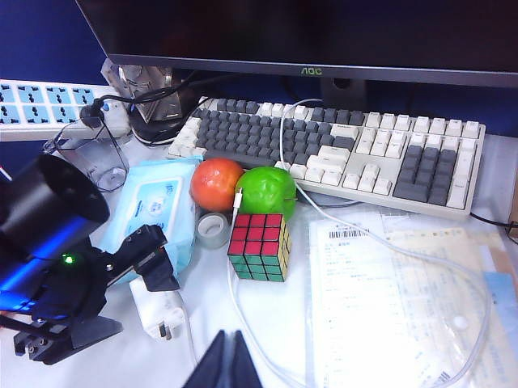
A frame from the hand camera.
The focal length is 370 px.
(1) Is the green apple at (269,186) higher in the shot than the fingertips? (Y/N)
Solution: Y.
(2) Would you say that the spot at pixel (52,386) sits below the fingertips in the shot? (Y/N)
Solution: Y.
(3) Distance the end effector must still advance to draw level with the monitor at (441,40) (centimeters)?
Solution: In the pointing direction, the distance still to close between the jaws and the monitor at (441,40) is 29.1 centimeters.
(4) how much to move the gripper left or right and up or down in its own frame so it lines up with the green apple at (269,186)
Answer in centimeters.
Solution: Aligning the claw with the green apple at (269,186) in gripper coordinates takes 0.9 centimeters to the right and 14.4 centimeters down.
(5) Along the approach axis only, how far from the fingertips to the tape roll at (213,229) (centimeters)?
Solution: The gripper's remaining advance to be level with the tape roll at (213,229) is 33.5 centimeters.
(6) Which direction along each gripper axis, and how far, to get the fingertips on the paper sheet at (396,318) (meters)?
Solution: The hand-frame displacement from the fingertips to the paper sheet at (396,318) is 0.138 meters to the right, 0.220 meters down and 0.190 meters forward.
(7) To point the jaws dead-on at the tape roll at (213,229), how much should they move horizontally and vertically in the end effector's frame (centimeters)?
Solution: Aligning the claw with the tape roll at (213,229) in the end effector's frame takes 6.7 centimeters to the left and 22.2 centimeters down.
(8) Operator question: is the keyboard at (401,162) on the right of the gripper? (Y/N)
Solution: Y.
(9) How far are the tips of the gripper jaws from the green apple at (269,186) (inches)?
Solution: Measured from the fingertips, the green apple at (269,186) is 13.8 inches away.
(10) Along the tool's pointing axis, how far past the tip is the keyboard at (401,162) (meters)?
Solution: The axial distance from the jaws to the keyboard at (401,162) is 0.362 meters.
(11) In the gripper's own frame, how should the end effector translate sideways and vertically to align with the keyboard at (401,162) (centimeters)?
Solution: The in-plane displacement from the gripper axis to the keyboard at (401,162) amounts to 17.7 centimeters to the right and 13.0 centimeters down.
